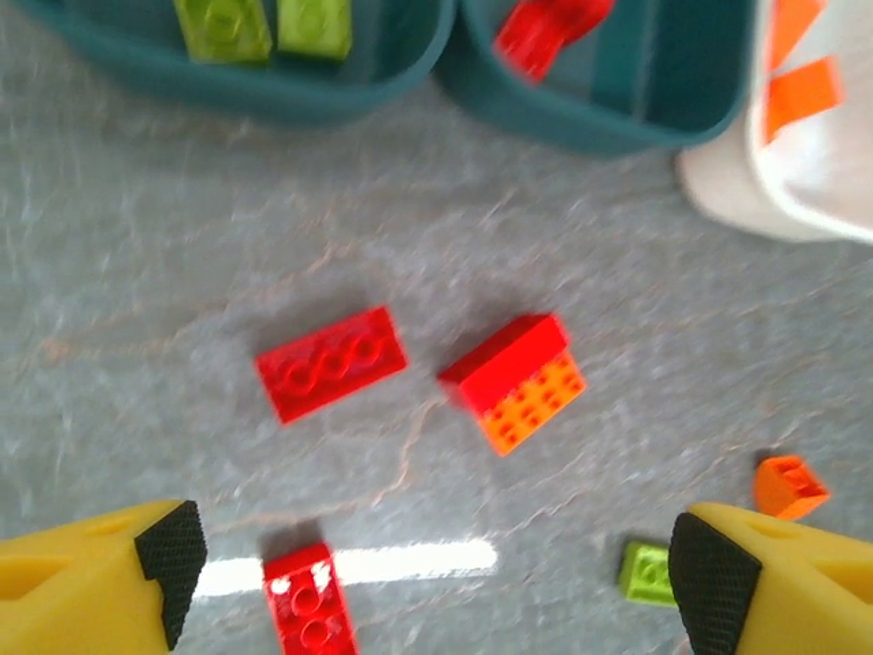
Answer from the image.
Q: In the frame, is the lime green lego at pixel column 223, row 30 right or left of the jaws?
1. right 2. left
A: 2. left
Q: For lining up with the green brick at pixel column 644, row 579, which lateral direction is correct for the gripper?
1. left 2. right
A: 2. right
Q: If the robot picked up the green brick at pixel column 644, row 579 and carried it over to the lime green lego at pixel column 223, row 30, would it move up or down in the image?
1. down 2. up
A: 2. up
